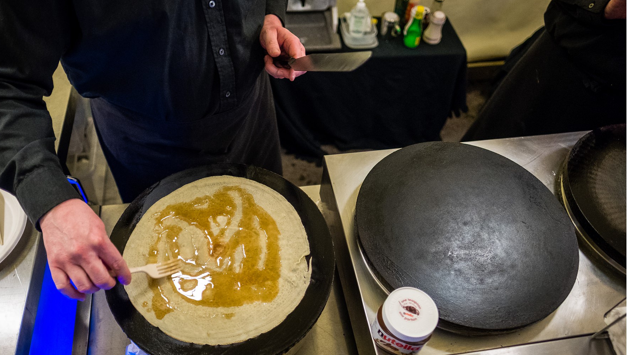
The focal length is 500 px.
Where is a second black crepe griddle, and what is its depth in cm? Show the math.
Location: (248, 347)
Opposite edges: (136, 342), (325, 221)
Size in pixels = sqrt((325 - 136)^2 + (342 - 221)^2) = 224 px
True size ≈ 38.6 cm
Depth = focal length * true size / size in pixels = 500 * 38.6 / 224 = 86.2 cm
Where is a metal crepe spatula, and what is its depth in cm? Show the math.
Location: (325, 61)
Opposite edges: (274, 64), (371, 56)
Size in pixels = sqrt((371 - 274)^2 + (64 - 56)^2) = 97 px
True size ≈ 19.1 cm
Depth = focal length * true size / size in pixels = 500 * 19.1 / 97 = 98.5 cm
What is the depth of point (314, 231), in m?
0.969
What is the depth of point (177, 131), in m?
1.209
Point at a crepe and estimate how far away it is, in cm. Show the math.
Location: (220, 261)
Opposite edges: (126, 289), (305, 235)
Size in pixels = sqrt((305 - 126)^2 + (289 - 235)^2) = 187 px
True size ≈ 35.2 cm
Depth = focal length * true size / size in pixels = 500 * 35.2 / 187 = 94.1 cm
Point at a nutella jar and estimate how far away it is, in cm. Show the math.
Location: (405, 322)
Opposite edges: (387, 351), (423, 292)
Size in pixels = sqrt((423 - 387)^2 + (351 - 292)^2) = 69 px
True size ≈ 11.0 cm
Depth = focal length * true size / size in pixels = 500 * 11.0 / 69 = 79.7 cm
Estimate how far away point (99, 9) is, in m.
0.950
